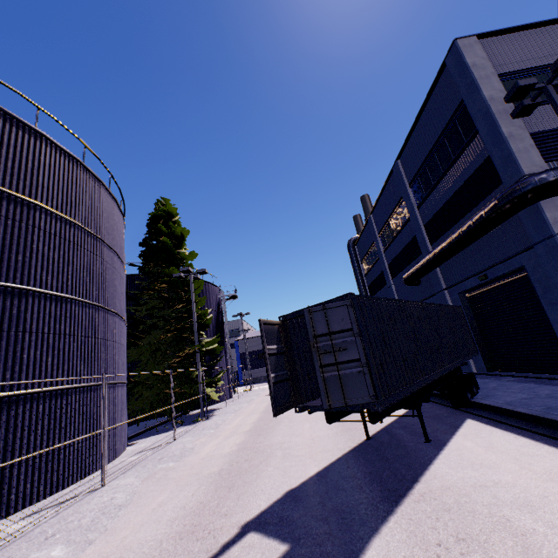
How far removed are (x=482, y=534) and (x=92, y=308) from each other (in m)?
12.8

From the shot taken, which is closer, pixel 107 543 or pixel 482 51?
pixel 107 543

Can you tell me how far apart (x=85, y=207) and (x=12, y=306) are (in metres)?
5.29

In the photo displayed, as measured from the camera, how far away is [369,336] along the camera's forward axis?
20.4 feet

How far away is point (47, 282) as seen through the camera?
9422 millimetres

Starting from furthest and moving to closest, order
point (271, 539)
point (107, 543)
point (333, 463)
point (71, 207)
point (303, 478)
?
point (71, 207), point (333, 463), point (303, 478), point (107, 543), point (271, 539)

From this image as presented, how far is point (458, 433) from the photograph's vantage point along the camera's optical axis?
745cm

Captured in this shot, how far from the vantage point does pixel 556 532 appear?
11.4 ft

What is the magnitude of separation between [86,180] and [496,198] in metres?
16.9

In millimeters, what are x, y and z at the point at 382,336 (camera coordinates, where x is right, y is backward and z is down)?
(2476, -6688, 1390)

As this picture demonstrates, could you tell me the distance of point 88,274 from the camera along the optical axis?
37.0 feet

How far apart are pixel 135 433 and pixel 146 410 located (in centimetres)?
145

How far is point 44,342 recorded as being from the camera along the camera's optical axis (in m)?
8.88

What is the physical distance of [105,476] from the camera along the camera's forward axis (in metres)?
8.25

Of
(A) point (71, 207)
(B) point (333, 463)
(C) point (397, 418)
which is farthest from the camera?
(A) point (71, 207)

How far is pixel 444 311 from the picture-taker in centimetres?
1152

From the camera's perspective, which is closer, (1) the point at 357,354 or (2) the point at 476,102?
(1) the point at 357,354

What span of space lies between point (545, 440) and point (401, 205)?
18558 millimetres

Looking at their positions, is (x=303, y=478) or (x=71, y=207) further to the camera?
(x=71, y=207)

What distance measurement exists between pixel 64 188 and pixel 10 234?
10.2 ft

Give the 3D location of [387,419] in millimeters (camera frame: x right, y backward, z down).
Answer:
(3939, -10125, 5110)

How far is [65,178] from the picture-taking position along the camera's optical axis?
11.1 metres

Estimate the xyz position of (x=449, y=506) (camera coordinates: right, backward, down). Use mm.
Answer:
(2682, -4391, 3574)
